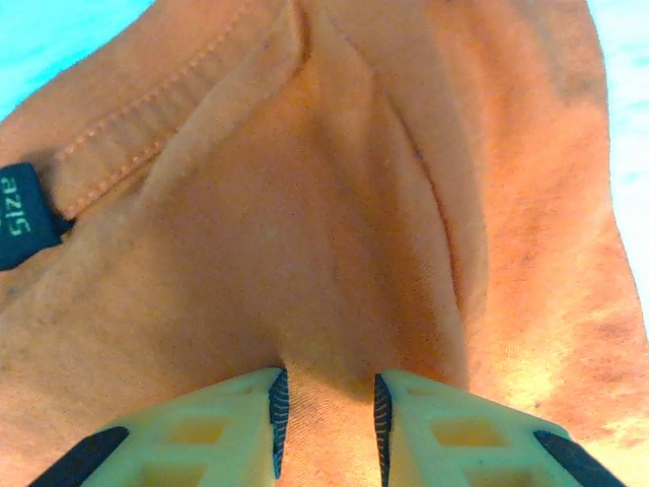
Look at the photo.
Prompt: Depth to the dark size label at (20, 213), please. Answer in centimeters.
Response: I'd estimate 8.6 cm.

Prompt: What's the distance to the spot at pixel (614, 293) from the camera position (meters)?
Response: It's 0.120 m away.

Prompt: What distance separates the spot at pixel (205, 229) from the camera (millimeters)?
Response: The depth is 95 mm.

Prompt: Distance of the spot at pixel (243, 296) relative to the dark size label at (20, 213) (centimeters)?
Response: Just about 5.2 cm.

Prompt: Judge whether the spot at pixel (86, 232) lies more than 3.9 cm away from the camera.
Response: yes

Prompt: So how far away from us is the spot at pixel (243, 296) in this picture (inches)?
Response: Its depth is about 3.8 in.

